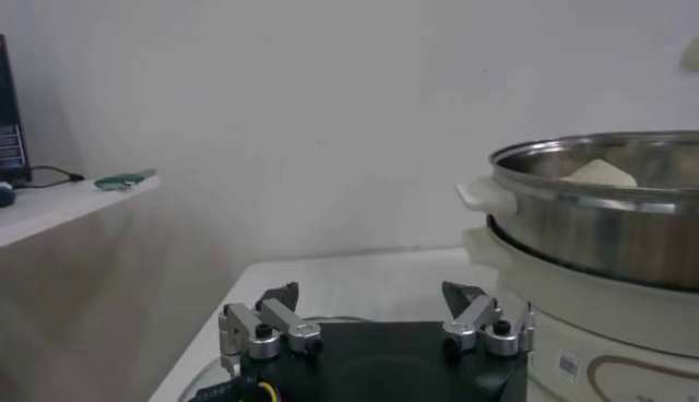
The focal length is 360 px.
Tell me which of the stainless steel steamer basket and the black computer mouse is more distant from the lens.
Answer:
the black computer mouse
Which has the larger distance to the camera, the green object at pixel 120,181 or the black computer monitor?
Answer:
the black computer monitor
